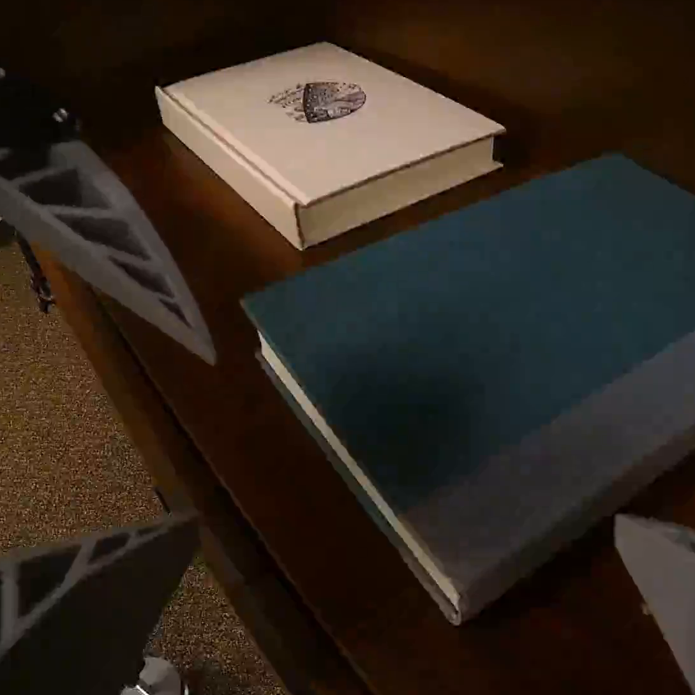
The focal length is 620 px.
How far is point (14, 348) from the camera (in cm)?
145.4
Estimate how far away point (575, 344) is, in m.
0.254
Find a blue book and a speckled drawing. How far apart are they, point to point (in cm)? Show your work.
Blue book: at (511, 360), depth ~ 25.0 cm
Speckled drawing: at (313, 101), depth ~ 43.8 cm
Difference in the image plane ~ 21.5 cm
Depth difference = 43.8 - 25.0 = 18.8 cm
Distance = sqrt(difference in the image plane**2 + depth difference**2) = sqrt(21.5**2 + 18.8**2) = 28.6 cm
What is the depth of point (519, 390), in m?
0.238
